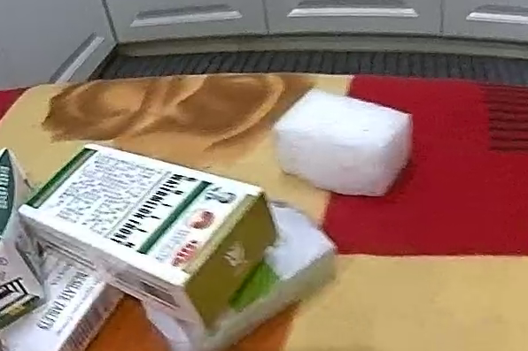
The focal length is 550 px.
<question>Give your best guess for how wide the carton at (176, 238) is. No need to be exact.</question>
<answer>About 0.05 metres.</answer>
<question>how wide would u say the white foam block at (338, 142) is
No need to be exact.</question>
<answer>About 0.07 metres.</answer>
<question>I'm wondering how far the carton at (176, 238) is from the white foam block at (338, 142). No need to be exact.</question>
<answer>About 0.10 metres.</answer>
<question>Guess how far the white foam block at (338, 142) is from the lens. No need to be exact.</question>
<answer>About 0.25 metres.</answer>
